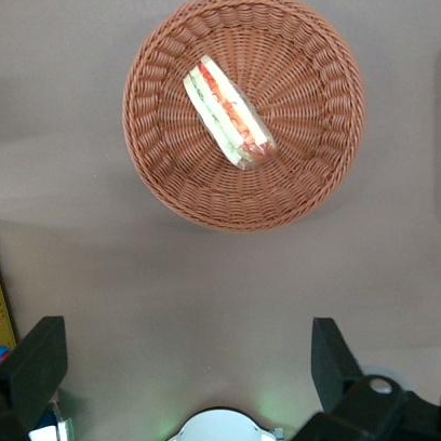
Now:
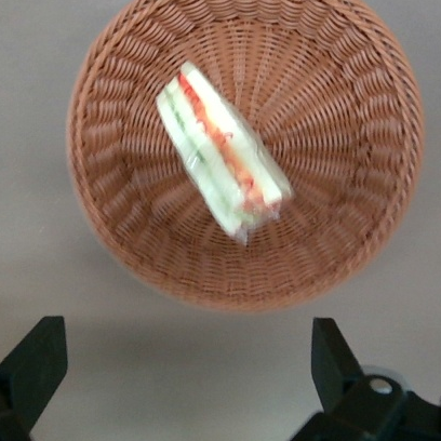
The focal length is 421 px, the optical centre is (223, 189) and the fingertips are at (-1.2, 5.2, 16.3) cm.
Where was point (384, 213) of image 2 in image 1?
[339, 161]
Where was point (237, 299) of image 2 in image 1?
[237, 222]
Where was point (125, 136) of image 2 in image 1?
[160, 107]
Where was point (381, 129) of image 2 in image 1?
[338, 103]
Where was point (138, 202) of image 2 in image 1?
[168, 154]
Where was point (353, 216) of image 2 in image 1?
[319, 166]
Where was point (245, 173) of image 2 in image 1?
[244, 126]
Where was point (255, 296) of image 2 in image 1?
[249, 220]
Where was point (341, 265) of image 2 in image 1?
[309, 199]
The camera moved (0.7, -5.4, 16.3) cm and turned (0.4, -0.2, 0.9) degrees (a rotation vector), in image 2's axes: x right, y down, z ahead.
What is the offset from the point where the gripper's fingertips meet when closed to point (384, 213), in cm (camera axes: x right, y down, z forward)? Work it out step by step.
Same point in image 1: (339, 161)
Lens distortion: small
Corrected for the turn = (339, 161) rotated by (-0.4, 0.2, -0.9) degrees = (340, 162)
Disparity in y = 162 − 213 = -51 px
Pixels from centre = 162 − 189 = -27 px
Depth = (focal length × move down − pixels from centre × move ahead) / disparity = (421 × (-5.4) − (-27) × 16.3) / (-51) = (-2273.4 − (-440.1)) / (-51) = -1833.3 / (-51) = 35.9 cm
Right of the camera = (x − centre x) × depth / focal length = (384 − 223) × 35.9 / 421 = 13.7 cm
Down from the camera = (y − centre y) × depth / focal length = (213 − 189) × 35.9 / 421 = 2.0 cm
Offset = (right, down, depth) − fingertips = (13.7, 2.0, 35.9) − (-1.2, 5.2, 16.3) = (14.9, -3.2, 19.6) cm
Between the fingers? no
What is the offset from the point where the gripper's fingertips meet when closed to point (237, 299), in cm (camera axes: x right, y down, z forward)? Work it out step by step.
Same point in image 1: (237, 222)
Lens distortion: small
Corrected for the turn = (237, 222) rotated by (-0.4, 0.2, -0.9) degrees = (239, 225)
Disparity in y = 225 − 299 = -74 px
Pixels from centre = 225 − 189 = 36 px
Depth = (focal length × move down − pixels from centre × move ahead) / disparity = (421 × (-5.4) − 36 × 16.3) / (-74) = (-2273.4 − 586.8) / (-74) = -2860.2 / (-74) = 38.7 cm
Right of the camera = (x − centre x) × depth / focal length = (237 − 223) × 38.7 / 421 = 1.3 cm
Down from the camera = (y − centre y) × depth / focal length = (299 − 189) × 38.7 / 421 = 10.1 cm
Offset = (right, down, depth) − fingertips = (1.3, 10.1, 38.7) − (-1.2, 5.2, 16.3) = (2.5, 4.9, 22.4) cm
Between the fingers? no
